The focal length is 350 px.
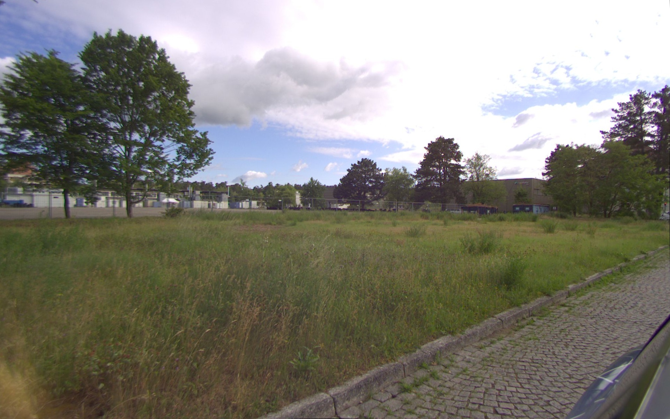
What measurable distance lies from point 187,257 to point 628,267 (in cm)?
1119

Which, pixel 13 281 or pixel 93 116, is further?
pixel 93 116

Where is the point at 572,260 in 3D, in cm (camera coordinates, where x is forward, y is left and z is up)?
(880, -614, -134)

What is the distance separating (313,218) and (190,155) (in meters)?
10.5

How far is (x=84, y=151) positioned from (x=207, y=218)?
25.6 ft

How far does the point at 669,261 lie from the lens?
410 inches

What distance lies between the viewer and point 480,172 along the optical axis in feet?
258

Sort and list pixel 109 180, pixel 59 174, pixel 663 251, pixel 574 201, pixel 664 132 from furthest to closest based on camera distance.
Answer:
pixel 664 132, pixel 574 201, pixel 109 180, pixel 59 174, pixel 663 251

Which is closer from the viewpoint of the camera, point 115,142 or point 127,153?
point 115,142

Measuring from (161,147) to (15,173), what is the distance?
734 centimetres

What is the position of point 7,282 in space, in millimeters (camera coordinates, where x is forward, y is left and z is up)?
(4959, 4623, -1066)

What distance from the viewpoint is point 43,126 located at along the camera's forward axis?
18250 millimetres

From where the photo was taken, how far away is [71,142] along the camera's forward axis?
18.3 meters

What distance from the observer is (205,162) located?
2416cm

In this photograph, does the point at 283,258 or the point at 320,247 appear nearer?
the point at 283,258

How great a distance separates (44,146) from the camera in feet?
65.4

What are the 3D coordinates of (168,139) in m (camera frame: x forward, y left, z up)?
(22.83, 10.66, 4.21)

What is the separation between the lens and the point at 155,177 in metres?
19.8

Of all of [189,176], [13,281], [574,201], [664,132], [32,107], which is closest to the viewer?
[13,281]

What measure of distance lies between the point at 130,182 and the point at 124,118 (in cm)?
439

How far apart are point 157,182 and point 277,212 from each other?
9.17m

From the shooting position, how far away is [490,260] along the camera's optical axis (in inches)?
282

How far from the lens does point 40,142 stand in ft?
65.4
